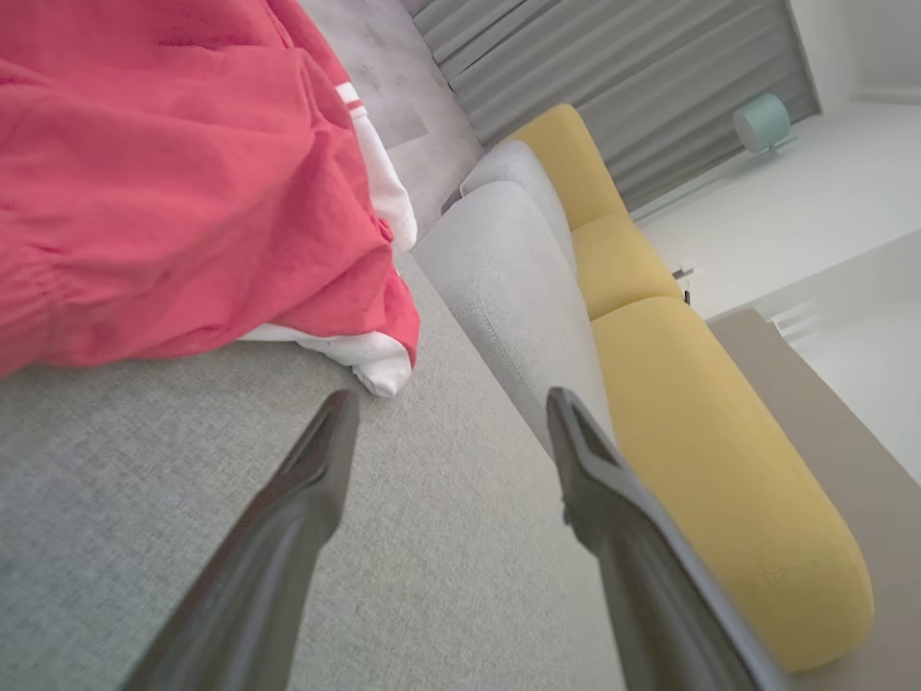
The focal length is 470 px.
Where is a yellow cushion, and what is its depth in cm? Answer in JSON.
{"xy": [711, 454], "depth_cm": 94.7}
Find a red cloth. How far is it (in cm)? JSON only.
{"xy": [106, 207], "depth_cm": 9.4}
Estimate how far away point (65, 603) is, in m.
0.110
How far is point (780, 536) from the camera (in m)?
0.754
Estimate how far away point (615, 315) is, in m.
1.655
